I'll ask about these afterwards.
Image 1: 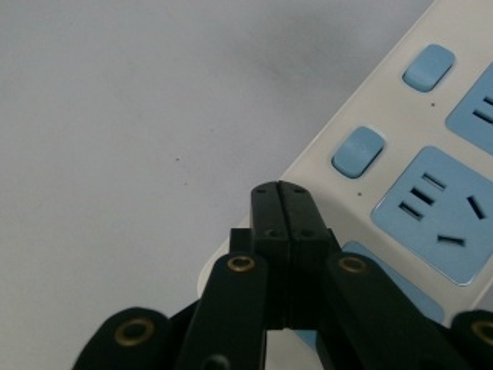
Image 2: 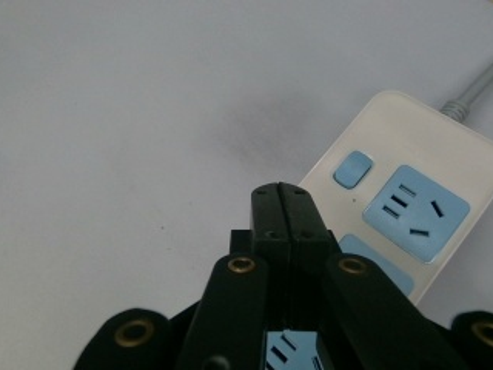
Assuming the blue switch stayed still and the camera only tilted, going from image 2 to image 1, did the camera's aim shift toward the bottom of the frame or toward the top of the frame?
toward the bottom of the frame

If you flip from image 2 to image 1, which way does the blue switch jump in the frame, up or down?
up

